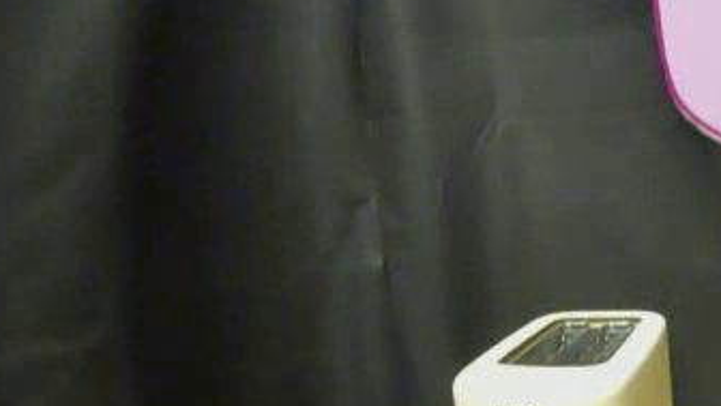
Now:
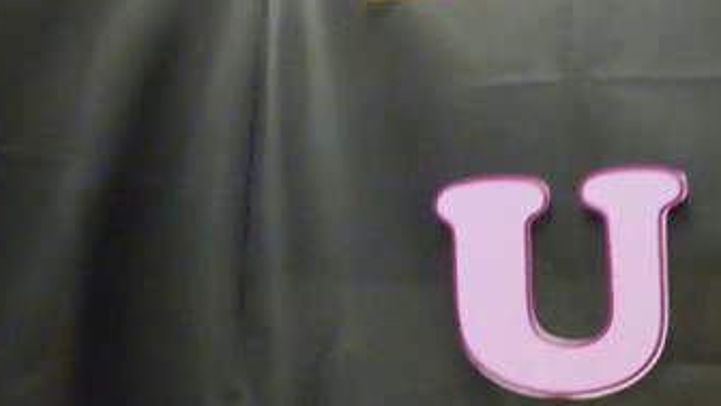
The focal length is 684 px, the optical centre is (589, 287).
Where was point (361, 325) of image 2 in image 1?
[531, 91]
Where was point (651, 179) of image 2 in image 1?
out of view
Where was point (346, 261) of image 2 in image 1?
[502, 11]
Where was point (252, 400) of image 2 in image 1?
[383, 209]
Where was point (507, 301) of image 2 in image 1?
out of view
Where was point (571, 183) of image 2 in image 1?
out of view
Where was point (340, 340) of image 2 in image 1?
[501, 115]
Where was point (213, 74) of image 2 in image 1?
out of view
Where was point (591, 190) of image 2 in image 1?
out of view
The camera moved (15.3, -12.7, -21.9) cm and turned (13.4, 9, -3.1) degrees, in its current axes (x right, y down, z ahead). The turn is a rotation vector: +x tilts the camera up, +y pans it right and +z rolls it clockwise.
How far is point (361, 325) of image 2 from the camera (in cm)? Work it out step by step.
Same point in image 1: (531, 91)
Lens distortion: too large to triangulate
Estimated depth: about 87.7 cm
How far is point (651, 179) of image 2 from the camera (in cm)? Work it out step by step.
Same point in image 1: out of view, so can't triangulate
Estimated depth: about 81.0 cm
